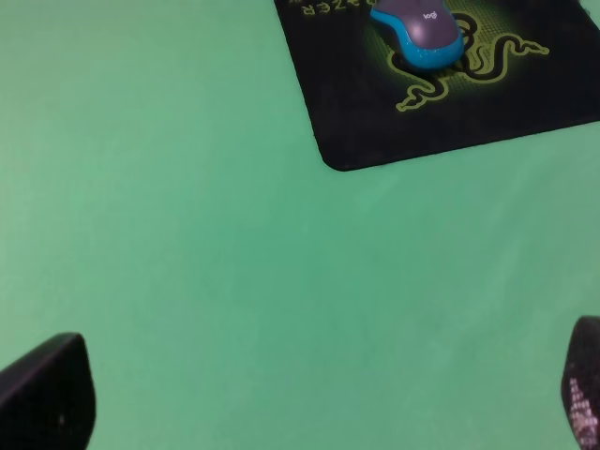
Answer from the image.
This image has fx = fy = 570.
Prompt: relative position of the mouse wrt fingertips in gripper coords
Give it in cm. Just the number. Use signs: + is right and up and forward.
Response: 9.5, 4.1, 40.4

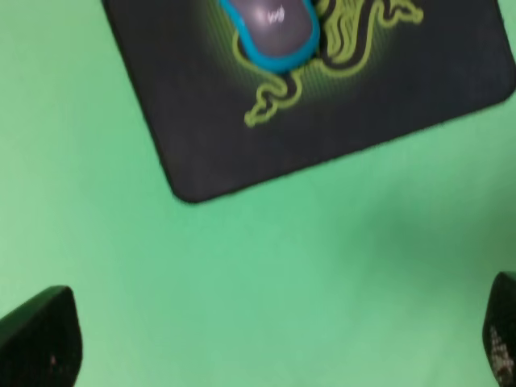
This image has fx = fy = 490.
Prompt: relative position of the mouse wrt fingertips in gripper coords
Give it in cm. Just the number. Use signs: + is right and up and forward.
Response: 0.9, 4.9, 24.4

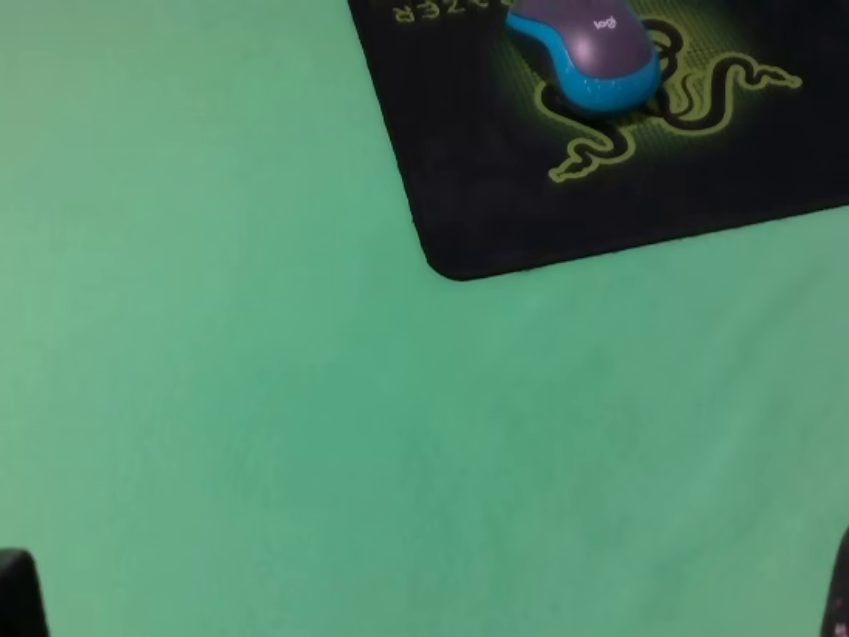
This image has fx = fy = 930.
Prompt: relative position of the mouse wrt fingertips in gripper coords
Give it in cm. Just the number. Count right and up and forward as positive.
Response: 9.7, 4.1, 40.3

